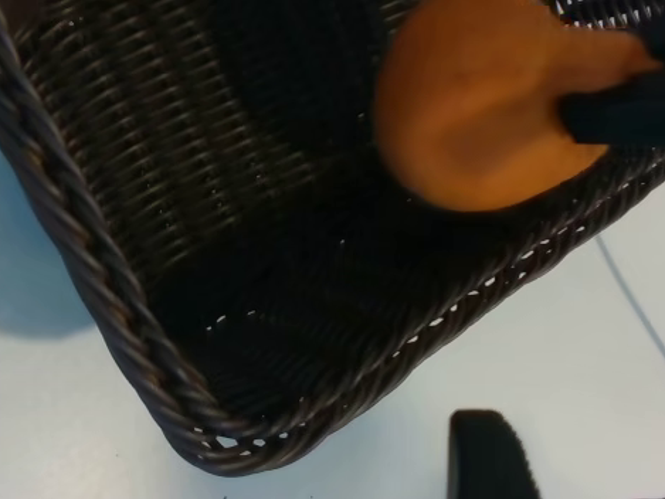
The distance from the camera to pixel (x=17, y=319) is 236 mm.
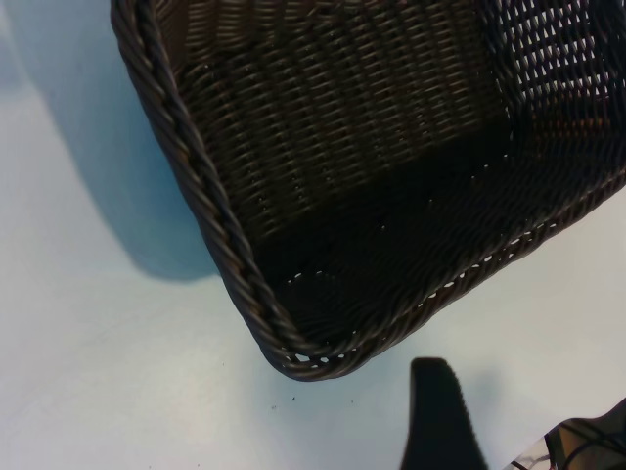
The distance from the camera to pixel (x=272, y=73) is 252 mm.
